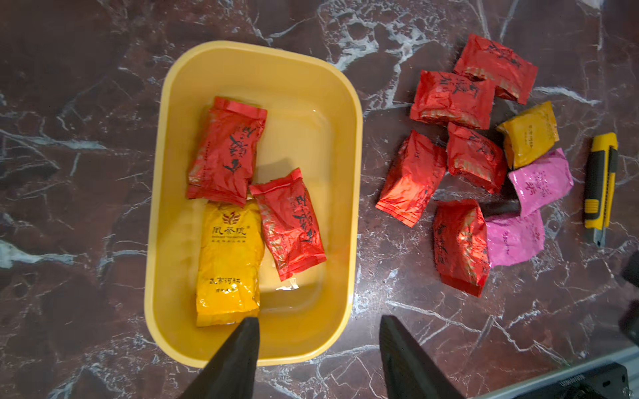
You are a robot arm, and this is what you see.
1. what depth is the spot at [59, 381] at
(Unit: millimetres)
210 millimetres.
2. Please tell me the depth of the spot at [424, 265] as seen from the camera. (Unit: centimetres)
28.5 centimetres.
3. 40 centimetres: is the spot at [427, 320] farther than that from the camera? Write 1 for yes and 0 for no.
0
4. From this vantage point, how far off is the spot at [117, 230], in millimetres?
222 millimetres.
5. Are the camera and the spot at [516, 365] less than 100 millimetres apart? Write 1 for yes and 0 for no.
0
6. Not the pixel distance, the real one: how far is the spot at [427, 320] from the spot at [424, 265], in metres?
0.066 metres.
